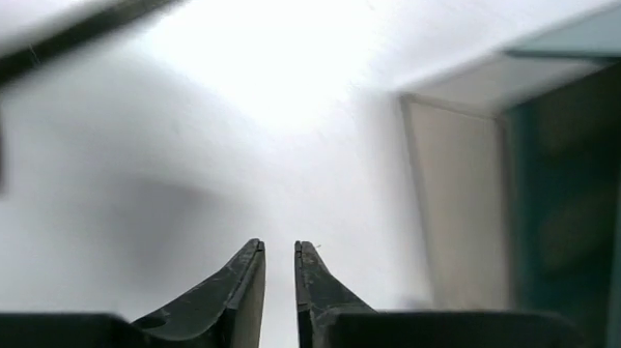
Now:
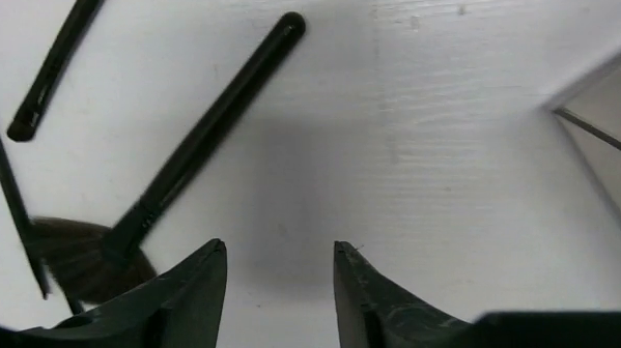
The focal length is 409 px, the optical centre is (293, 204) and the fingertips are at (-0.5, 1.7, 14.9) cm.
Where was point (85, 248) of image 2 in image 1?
out of view
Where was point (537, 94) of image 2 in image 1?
[392, 82]
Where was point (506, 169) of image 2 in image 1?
[361, 139]
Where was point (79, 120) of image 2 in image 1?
out of view
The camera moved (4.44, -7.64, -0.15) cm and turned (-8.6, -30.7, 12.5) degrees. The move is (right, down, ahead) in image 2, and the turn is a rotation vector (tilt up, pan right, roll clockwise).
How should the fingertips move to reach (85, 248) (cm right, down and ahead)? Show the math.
Same point in image 1: out of view, so can't triangulate
Depth by eye ≈ 21.1 cm
Right of the camera ≈ -10.9 cm
Down from the camera ≈ 2.3 cm
From the fingertips = (right, down, depth) - fingertips = (-10.9, 2.3, 21.1) - (-0.5, 1.7, 14.9) = (-10.4, 0.6, 6.2) cm
Would closing now pinch that exact spot? no
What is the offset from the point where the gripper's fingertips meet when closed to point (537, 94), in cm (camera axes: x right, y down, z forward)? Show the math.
Same point in image 1: (392, 82)
Lens distortion: small
Corrected for the turn = (392, 82) rotated by (8.6, 30.7, -12.5) degrees = (655, -104)
Disparity in y = -104 - 94 = -198 px
Pixels from centre = -104 - 204 = -308 px
Depth = (focal length · move down - pixels from centre · move ahead) / disparity = (409 · (-7.64) - (-308) · (-0.15)) / (-198) = (-3124.76 - 46.2) / (-198) = -3170.96 / (-198) = 16.0 cm
Right of the camera ≈ 9.7 cm
Down from the camera ≈ -4.4 cm
From the fingertips = (right, down, depth) - fingertips = (9.7, -4.4, 16.0) - (-0.5, 1.7, 14.9) = (10.2, -6.1, 1.1) cm
Would closing now pinch that exact spot? no
